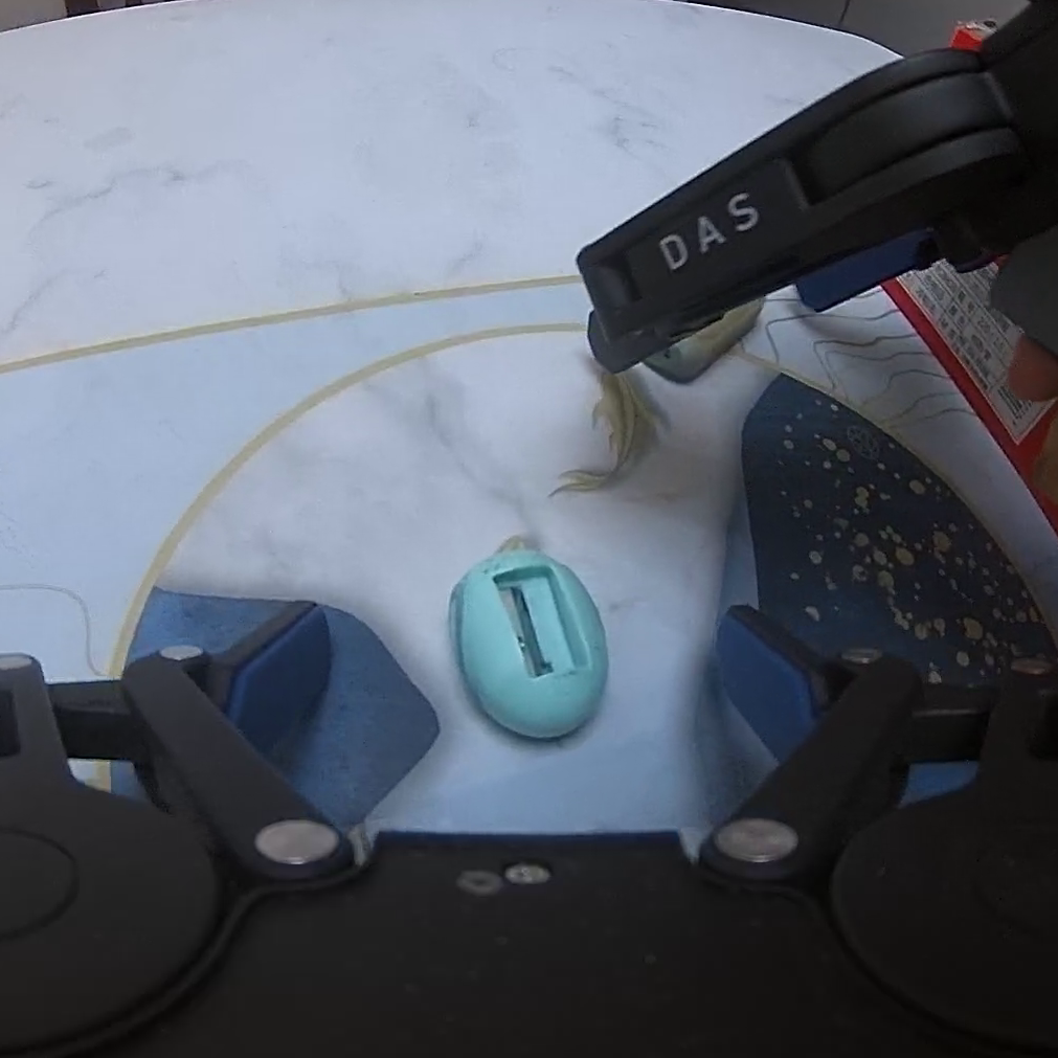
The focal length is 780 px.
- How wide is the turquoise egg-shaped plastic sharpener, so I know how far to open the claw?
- 3.0 centimeters
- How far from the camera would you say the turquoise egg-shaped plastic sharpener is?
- 15.4 centimeters
